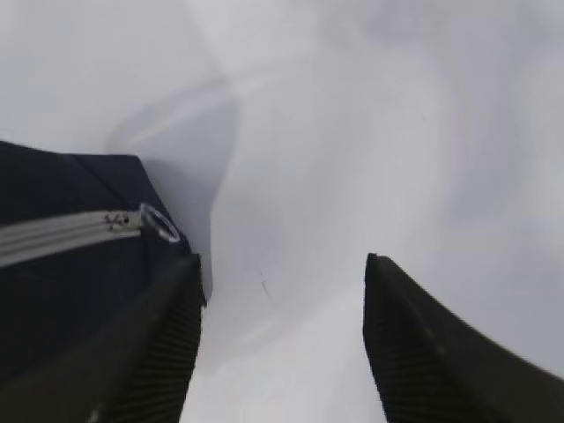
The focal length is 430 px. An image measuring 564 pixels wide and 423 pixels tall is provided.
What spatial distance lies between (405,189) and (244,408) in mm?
195

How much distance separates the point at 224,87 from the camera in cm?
33.6

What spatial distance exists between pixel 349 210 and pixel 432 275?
0.236 feet

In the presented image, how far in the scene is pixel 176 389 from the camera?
9.8 cm

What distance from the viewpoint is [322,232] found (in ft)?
1.033

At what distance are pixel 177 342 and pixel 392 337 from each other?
0.048 meters

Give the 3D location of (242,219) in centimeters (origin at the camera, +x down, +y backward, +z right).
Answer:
(1.8, -32.5, -3.1)

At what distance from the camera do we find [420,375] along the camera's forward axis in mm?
79

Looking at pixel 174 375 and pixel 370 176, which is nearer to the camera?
pixel 174 375

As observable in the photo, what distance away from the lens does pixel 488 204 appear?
297mm

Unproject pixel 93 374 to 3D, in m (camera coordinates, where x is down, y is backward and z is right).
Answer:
(0.028, -0.067, -0.029)

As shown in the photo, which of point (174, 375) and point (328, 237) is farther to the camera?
point (328, 237)

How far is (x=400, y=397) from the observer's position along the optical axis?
92 mm

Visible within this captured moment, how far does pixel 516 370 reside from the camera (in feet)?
0.225

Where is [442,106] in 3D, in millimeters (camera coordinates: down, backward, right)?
(-63, -308, 112)

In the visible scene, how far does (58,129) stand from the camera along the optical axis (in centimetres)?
35.5

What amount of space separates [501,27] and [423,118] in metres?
0.083

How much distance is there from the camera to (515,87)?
0.987 feet

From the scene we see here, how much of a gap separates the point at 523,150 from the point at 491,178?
0.029 metres

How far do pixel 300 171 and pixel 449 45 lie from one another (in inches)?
5.47
